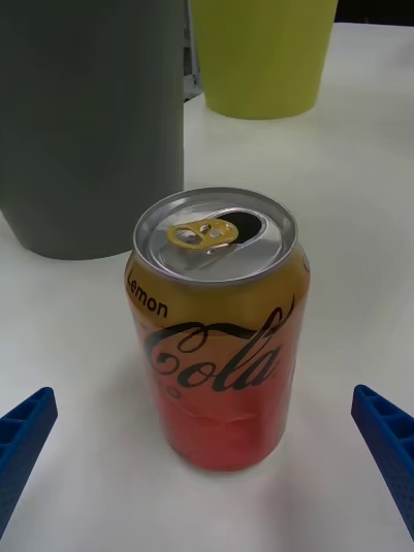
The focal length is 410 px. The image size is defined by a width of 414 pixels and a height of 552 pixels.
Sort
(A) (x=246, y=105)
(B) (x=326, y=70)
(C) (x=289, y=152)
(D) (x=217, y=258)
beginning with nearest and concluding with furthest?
(D) (x=217, y=258) < (C) (x=289, y=152) < (A) (x=246, y=105) < (B) (x=326, y=70)

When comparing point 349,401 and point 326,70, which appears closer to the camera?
point 349,401

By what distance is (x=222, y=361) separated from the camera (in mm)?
132

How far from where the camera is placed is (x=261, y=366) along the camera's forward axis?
0.14 m

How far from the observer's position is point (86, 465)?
0.20 meters

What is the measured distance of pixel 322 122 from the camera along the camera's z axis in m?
0.51

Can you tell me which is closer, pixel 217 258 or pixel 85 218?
pixel 217 258

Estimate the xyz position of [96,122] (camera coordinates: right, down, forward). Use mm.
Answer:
(-70, -97, 257)

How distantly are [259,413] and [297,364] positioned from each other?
9.1 centimetres

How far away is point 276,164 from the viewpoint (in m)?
0.44

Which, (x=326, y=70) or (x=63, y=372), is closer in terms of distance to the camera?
(x=63, y=372)

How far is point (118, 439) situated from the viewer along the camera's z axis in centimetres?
21.4

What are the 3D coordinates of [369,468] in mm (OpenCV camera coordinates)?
(80, 96, 198)

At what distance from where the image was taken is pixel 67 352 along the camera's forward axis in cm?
25.8

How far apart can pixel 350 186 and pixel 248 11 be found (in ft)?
0.73

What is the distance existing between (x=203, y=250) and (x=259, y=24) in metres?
0.42

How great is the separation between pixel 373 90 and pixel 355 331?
47.5 cm

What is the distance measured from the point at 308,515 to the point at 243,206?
144mm

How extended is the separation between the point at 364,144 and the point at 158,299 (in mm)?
419

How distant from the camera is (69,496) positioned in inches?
7.61

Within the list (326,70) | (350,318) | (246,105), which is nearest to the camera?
(350,318)

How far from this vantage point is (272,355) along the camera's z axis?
0.14 meters

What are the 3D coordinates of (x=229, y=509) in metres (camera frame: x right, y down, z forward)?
(0.011, 0.109, 0.187)
